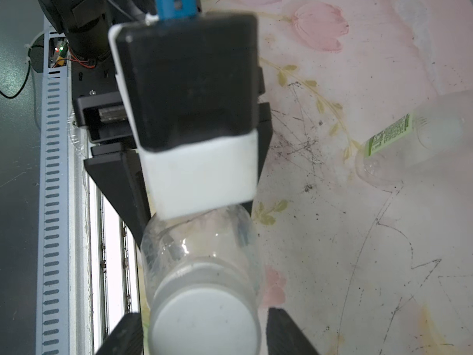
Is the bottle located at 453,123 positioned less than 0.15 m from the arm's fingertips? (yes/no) no
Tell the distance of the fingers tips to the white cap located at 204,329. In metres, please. From the end effector fingertips to the white cap located at 204,329 it is 0.011 m.
